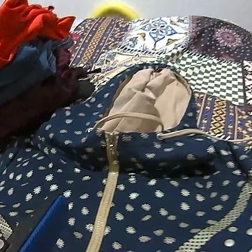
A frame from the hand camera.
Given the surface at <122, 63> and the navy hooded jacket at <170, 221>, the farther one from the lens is the surface at <122, 63>.
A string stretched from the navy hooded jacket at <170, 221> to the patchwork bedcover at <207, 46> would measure 56 cm.
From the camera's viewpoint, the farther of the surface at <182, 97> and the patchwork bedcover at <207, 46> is the patchwork bedcover at <207, 46>.
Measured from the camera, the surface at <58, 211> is 10 cm away.
